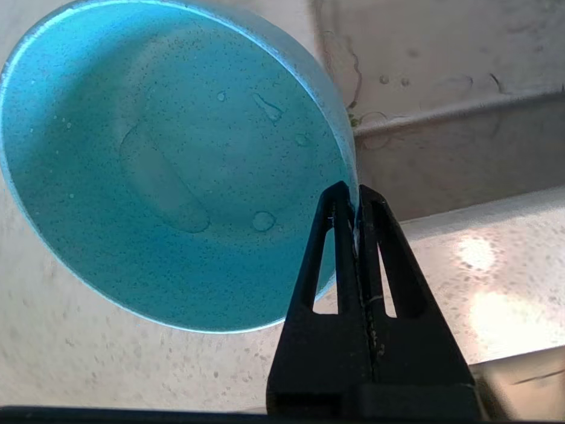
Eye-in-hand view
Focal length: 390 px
How far does the camera sit from point <238, 168>?
A. 11.9 centimetres
B. 29.7 centimetres
C. 18.8 centimetres
D. 46.8 centimetres
C
Of point <31, 178> and point <91, 316>, which lies nearer to the camera?
A. point <91, 316>
B. point <31, 178>
B
In terms of distance from the camera, by what margin does point <51, 394> exceed point <189, 48>?
A. 46.6 centimetres
B. 16.6 centimetres
C. 9.9 centimetres
D. 27.8 centimetres
C
What's the camera's distance to point <169, 249>?
A. 19.3 centimetres
B. 12.8 centimetres
A
Now find how far point <238, 168> is from point <91, 316>.
A. 13.4 centimetres
B. 24.2 centimetres
C. 43.5 centimetres
A
Say the depth of point <124, 236>.
A. 12.9 centimetres
B. 18.5 centimetres
B
Estimate, in the real 3D scene, the distance from point <169, 249> to point <51, 394>.
A. 9.1 centimetres
B. 25.2 centimetres
C. 15.1 centimetres
C
